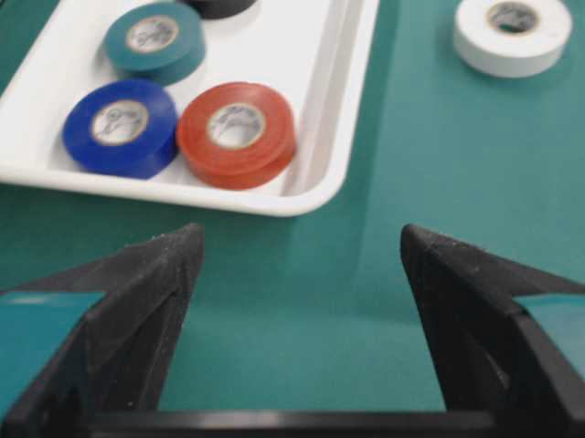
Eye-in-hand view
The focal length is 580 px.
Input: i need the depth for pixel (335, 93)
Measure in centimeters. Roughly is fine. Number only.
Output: 37
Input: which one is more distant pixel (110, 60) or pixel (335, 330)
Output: pixel (110, 60)
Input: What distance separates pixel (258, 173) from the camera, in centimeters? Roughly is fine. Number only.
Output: 35
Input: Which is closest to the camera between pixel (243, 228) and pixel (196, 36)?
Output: pixel (243, 228)
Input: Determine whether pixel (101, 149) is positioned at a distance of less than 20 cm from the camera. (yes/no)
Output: no
